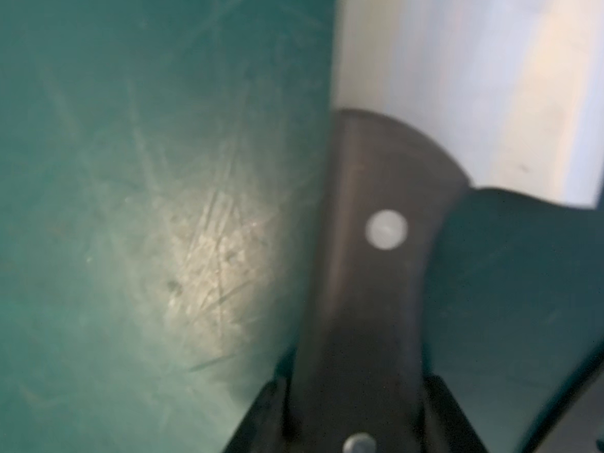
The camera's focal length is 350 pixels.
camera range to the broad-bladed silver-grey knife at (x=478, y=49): 6.5cm
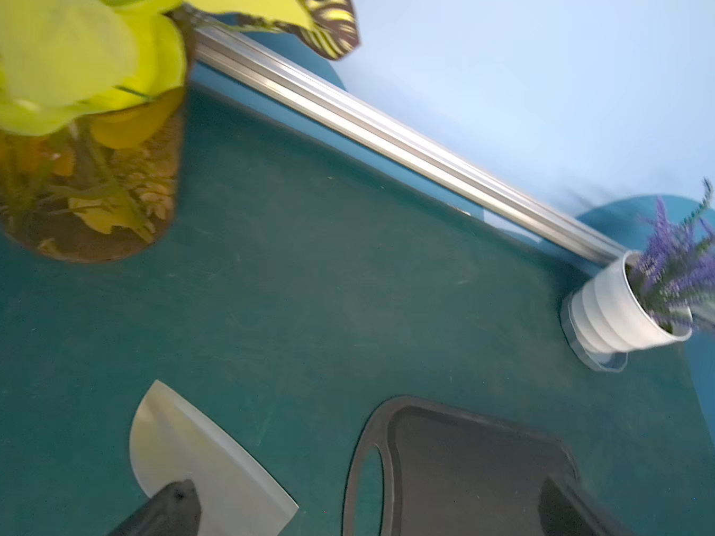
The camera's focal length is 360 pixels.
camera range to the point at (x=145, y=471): 26.7cm
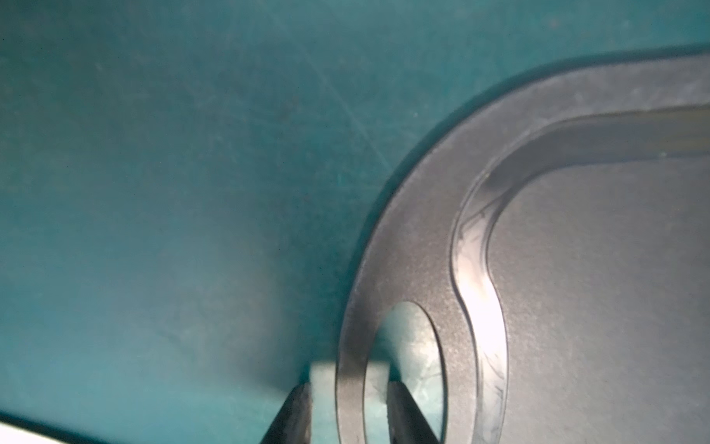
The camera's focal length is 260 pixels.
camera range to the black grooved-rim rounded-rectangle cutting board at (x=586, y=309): 7.5cm
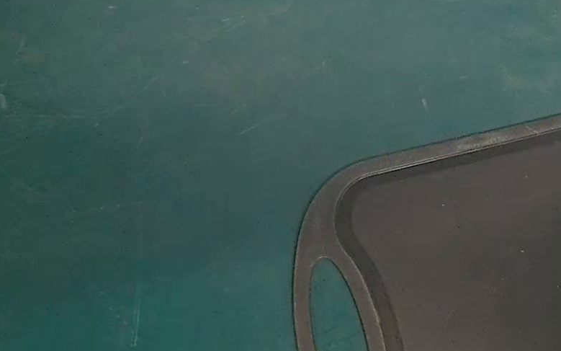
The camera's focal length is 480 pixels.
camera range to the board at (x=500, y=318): 27.9cm
